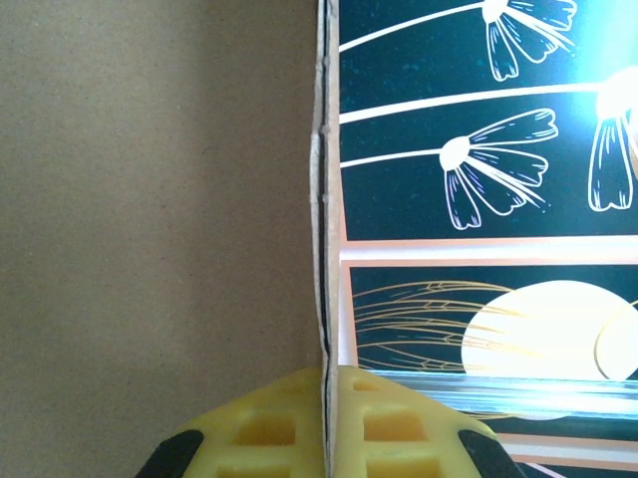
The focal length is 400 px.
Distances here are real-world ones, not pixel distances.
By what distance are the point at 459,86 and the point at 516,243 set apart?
0.707ft

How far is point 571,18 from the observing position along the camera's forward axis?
373mm

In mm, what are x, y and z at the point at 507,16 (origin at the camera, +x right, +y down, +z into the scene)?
(185, -221, 380)

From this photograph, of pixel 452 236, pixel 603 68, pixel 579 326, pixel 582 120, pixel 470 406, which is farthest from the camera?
pixel 470 406

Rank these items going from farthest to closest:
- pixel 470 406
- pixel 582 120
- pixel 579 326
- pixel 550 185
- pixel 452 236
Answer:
1. pixel 470 406
2. pixel 579 326
3. pixel 452 236
4. pixel 550 185
5. pixel 582 120

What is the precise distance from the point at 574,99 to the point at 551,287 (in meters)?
0.247

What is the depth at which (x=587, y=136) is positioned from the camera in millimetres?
424

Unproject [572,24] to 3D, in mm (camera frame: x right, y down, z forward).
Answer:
(245, -211, 376)

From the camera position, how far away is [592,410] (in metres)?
0.585

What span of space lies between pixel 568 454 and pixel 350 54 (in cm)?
60.8

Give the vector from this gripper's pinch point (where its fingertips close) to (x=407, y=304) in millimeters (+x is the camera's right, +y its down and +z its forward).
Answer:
(128, 56, 487)

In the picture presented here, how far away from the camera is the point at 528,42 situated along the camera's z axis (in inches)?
15.29

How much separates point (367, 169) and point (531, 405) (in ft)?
1.485

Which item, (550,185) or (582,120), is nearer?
(582,120)

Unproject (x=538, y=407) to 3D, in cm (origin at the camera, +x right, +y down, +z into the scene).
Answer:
(33.9, 25.4, 60.1)

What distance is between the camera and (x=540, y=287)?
531 mm

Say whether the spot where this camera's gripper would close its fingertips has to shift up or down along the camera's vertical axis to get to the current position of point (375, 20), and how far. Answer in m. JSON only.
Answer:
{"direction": "up", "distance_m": 0.262}

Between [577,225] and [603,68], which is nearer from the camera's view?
[603,68]

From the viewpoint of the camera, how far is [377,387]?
7.7 centimetres

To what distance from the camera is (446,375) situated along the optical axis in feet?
2.106

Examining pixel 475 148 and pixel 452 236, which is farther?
pixel 452 236

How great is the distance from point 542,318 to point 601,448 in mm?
200

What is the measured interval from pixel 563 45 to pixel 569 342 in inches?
16.02

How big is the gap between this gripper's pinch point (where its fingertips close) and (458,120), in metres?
0.414

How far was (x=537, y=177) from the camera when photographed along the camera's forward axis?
0.456 meters

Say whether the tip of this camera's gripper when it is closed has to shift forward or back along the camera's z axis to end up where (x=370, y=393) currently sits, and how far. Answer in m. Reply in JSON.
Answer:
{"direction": "back", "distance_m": 0.017}

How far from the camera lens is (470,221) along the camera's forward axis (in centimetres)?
49.7
